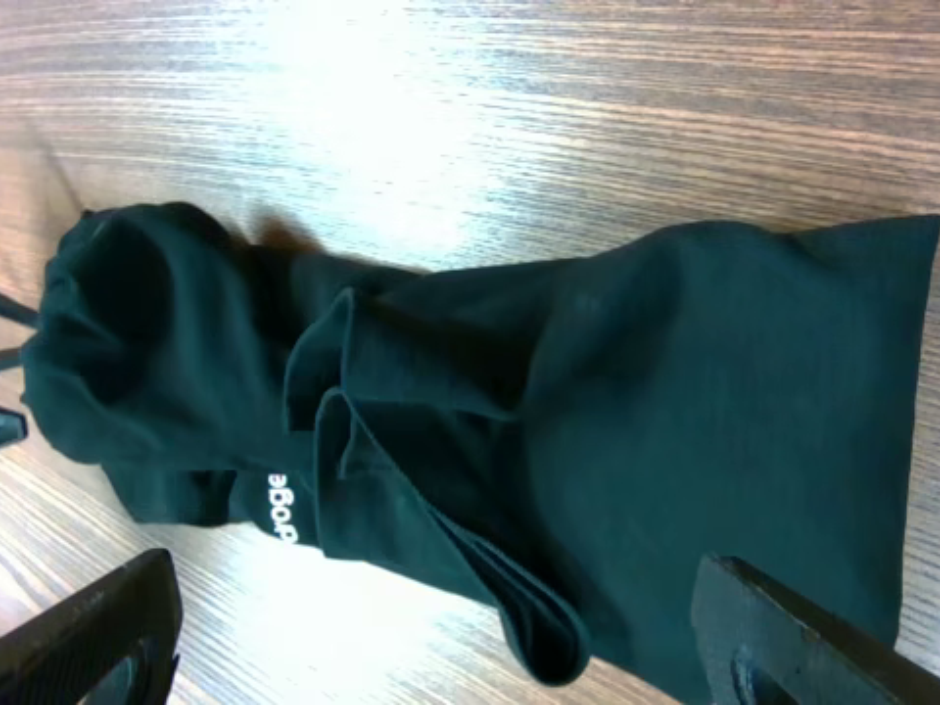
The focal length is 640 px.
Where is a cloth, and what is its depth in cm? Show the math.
Pixel: (545, 427)
Endpoints: (54, 446), (909, 459)
Size in the image = √((909 - 54)² + (459 - 446)²) = 855 px
True size ≈ 32.8 cm
Depth = focal length · true size / size in the image = 640 · 32.8 / 855 = 24.6 cm
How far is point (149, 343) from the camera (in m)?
0.281
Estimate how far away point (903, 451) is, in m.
0.179
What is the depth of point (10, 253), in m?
0.420
